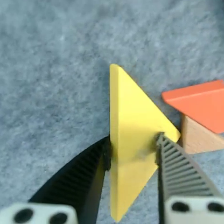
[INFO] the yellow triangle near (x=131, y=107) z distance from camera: 0.114 m.
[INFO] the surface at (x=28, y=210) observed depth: 0.076 m.
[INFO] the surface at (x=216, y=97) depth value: 0.113 m.
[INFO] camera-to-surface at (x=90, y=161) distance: 0.107 m.
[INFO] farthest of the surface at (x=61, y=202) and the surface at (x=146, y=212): The surface at (x=146, y=212).
